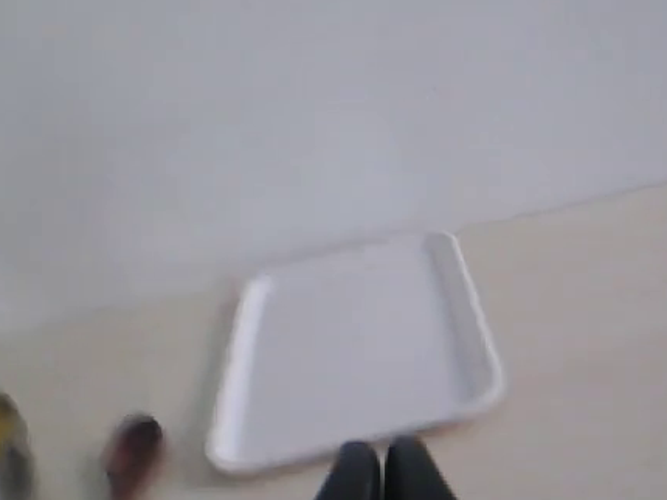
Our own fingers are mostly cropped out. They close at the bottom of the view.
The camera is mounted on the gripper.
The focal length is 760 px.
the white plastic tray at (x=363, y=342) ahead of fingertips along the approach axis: 0.418 metres
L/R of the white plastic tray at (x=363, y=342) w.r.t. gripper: left
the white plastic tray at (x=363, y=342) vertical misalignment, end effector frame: down: 0.163 metres
